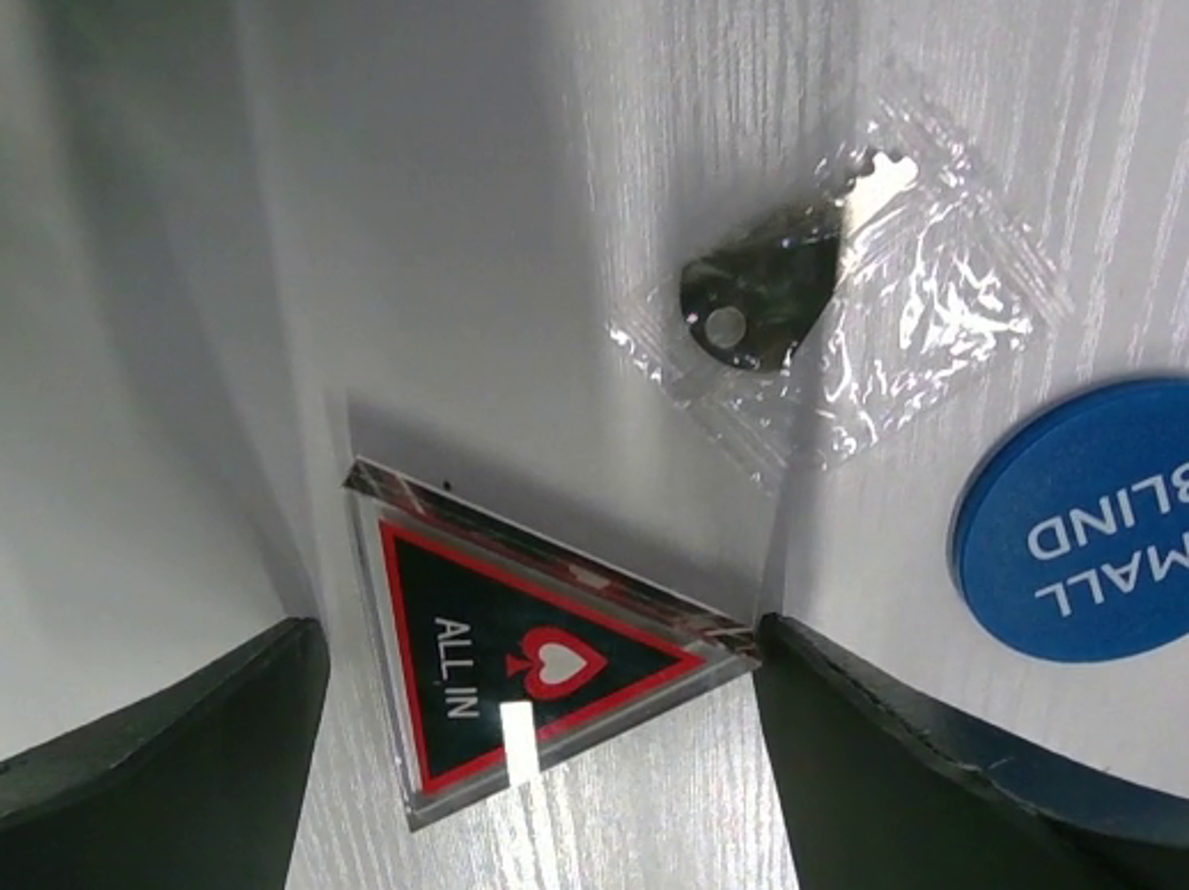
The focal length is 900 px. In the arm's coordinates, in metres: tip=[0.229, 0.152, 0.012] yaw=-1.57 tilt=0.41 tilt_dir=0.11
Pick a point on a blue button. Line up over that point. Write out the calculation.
Blue button: pixel (1112, 526)
Where the gripper would land: (535, 638)
Offset right in the image ≈ 0.087 m
Offset up in the image ≈ 0.023 m
Image right, in the arm's axes = (cos(yaw), sin(yaw)) = (cos(-1.57), sin(-1.57)) = (0.001, -1.000)
Image up, in the arm's axes = (-sin(yaw), cos(yaw)) = (1.000, 0.001)
Move = offset right × image right + offset up × image up = 0.087 × (0.001, -1.000) + 0.023 × (1.000, 0.001) = (0.023, -0.087) m
Target = tip + move = (0.229, 0.152) + (0.023, -0.087) = (0.252, 0.065) m
Distance to move = √(0.023² + (-0.087)²) = 0.090 m
Already lined up (within 0.02 m)? 0.090 ≥ 0.02, so no
